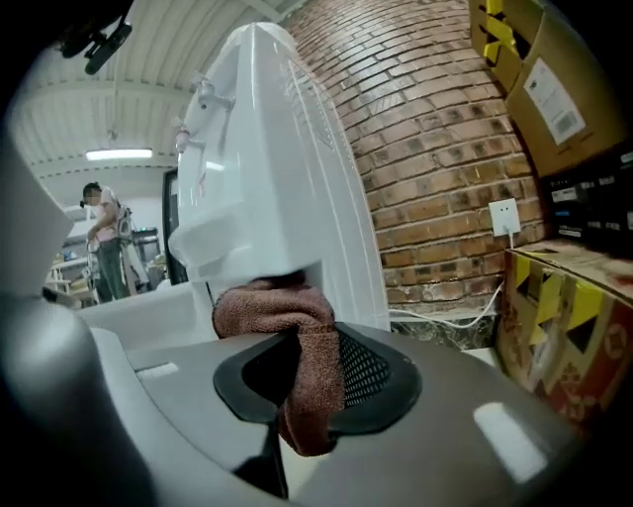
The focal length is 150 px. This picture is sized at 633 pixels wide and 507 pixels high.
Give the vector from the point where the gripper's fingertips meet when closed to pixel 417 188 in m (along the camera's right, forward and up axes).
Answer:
(0.280, 0.244, 0.219)

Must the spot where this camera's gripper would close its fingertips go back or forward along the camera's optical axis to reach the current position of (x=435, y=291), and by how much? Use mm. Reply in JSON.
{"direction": "forward", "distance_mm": 251}

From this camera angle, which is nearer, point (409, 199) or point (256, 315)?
point (256, 315)

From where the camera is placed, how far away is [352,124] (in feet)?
1.354

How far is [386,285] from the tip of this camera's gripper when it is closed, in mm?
408

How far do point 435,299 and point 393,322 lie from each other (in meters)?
0.150

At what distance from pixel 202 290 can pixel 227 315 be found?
230mm

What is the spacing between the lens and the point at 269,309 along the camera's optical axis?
92 millimetres

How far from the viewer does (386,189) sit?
40.1cm

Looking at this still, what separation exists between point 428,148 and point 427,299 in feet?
1.420

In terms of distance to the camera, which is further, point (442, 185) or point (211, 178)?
point (442, 185)

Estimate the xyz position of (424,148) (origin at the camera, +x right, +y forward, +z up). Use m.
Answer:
(0.295, 0.315, 0.280)

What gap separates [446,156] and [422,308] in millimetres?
439

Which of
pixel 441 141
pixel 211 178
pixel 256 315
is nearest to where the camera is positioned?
pixel 256 315

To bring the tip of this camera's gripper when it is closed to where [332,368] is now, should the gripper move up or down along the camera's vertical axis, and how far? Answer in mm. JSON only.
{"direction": "down", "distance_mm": 26}

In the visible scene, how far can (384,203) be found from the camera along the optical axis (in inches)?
16.18

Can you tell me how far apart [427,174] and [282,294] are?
45.9cm

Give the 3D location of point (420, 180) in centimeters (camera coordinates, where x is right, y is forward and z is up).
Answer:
(28.1, 34.2, 18.7)

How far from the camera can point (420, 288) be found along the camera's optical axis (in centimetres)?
38.2

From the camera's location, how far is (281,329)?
3.45 inches

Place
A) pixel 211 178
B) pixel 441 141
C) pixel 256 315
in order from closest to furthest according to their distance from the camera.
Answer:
pixel 256 315 → pixel 211 178 → pixel 441 141

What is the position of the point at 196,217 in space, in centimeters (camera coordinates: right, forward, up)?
(-23.4, 23.7, 6.1)

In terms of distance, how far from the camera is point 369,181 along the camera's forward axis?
0.425 meters

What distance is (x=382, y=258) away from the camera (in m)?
0.439

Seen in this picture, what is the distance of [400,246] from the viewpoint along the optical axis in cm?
40.5

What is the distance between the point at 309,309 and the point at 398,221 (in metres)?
0.403

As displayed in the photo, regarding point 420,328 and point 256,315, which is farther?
point 420,328
